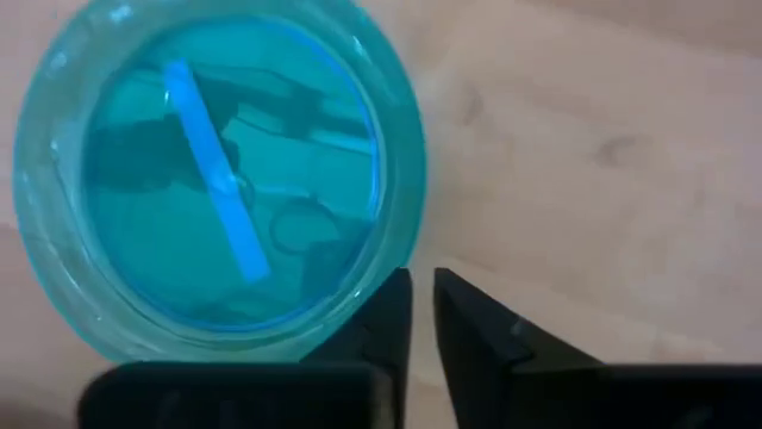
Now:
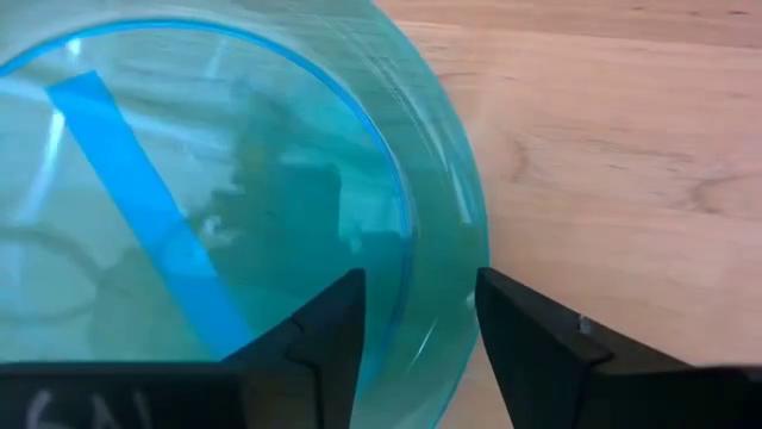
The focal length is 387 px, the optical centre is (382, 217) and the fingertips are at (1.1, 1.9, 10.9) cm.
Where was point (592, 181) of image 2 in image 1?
[525, 130]
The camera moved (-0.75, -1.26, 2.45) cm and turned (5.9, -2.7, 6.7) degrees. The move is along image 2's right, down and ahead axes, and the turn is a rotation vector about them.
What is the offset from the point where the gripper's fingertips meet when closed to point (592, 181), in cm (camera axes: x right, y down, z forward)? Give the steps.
Same point in image 1: (525, 130)
Lens distortion: small
With the camera's turn undone = (525, 130) rotated by (-5.9, 2.7, -6.7) degrees = (534, 153)
Parallax in x = 534 − 592 = -58 px
Pixels from centre = 534 − 382 = 152 px
Depth = (focal length × move right − pixels from centre × move ahead) ÷ parallax = (387 × (-0.75) − 152 × 2.45) ÷ (-58) = (-290.25 − 372.4) ÷ (-58) = -662.65 ÷ (-58) = 11.4 cm
Right of the camera = (x − centre x) × depth ÷ focal length = (592 − 382) × 11.4 ÷ 387 = 6.2 cm
Down from the camera = (y − centre y) × depth ÷ focal length = (181 − 217) × 11.4 ÷ 387 = -1.1 cm
Offset = (right, down, depth) − fingertips = (6.2, -1.1, 11.4) − (1.1, 1.9, 10.9) = (5.1, -3.0, 0.5) cm
Would the fingertips close on that exact spot? no
